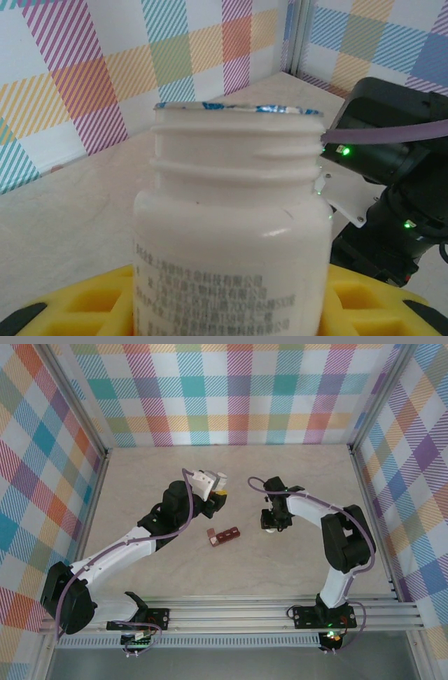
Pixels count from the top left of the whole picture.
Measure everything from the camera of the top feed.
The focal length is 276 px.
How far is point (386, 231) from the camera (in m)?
0.238
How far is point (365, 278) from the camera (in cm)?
6.8
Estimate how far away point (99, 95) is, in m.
0.495
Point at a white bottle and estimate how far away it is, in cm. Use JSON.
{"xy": [231, 239], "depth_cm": 4.7}
